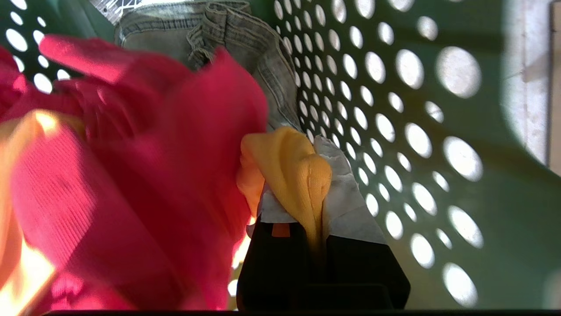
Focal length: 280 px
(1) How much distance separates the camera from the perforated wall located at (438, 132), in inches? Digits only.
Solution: 5.2
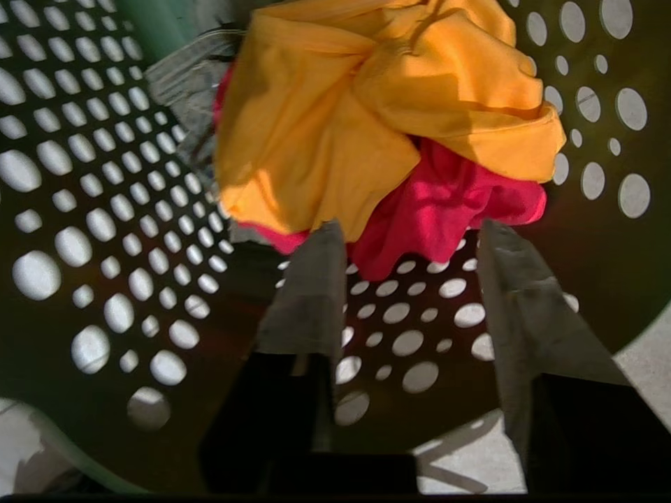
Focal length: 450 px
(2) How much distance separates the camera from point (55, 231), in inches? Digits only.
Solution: 9.2
